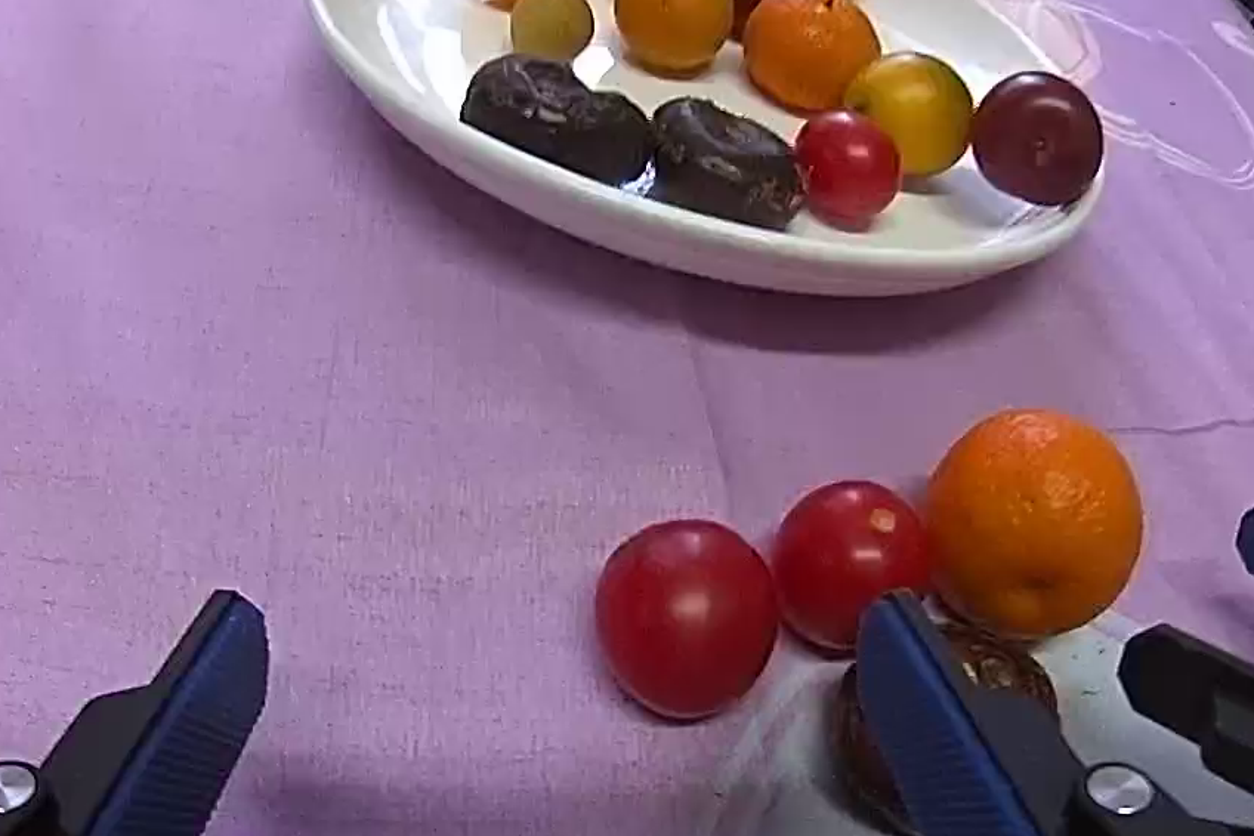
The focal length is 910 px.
If a banner gradually covered the image from the top down, which of the dark brown fruit seen at (716, 160) or the tomato seen at (683, 588) would be hidden first?
the dark brown fruit
If something struck the white plate seen at (404, 14) on its right as seen in the photo, would the white plate seen at (404, 14) move toward the edge or the middle of the frame?
the edge
Gust hitting the white plate seen at (404, 14) on its centre-facing side: would it move left or right in the photo?
left
Moving your eyes upward from the bottom of the picture, which do you hit first: the tomato seen at (683, 588) or the dark brown fruit seen at (716, 160)?
the tomato
